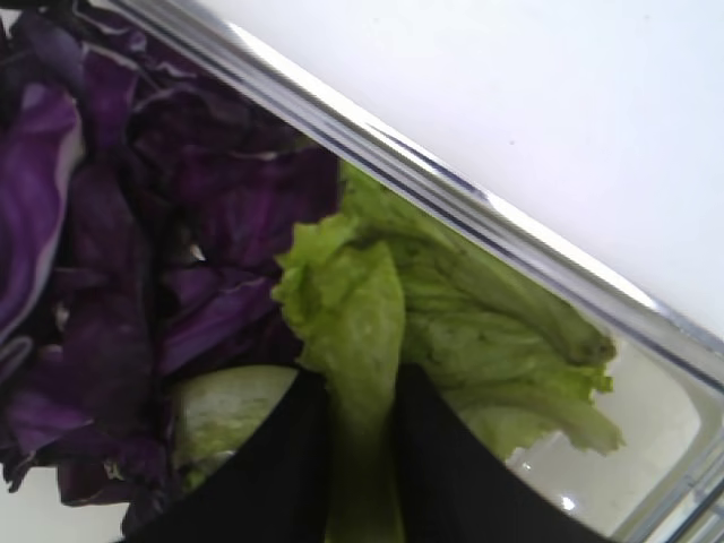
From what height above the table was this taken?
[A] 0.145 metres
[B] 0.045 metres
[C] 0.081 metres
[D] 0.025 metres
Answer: [A]
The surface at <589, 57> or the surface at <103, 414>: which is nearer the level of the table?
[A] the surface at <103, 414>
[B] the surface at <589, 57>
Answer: [B]
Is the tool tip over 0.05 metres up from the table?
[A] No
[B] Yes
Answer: [A]
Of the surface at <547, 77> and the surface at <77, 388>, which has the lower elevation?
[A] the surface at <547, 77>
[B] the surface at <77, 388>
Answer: [A]
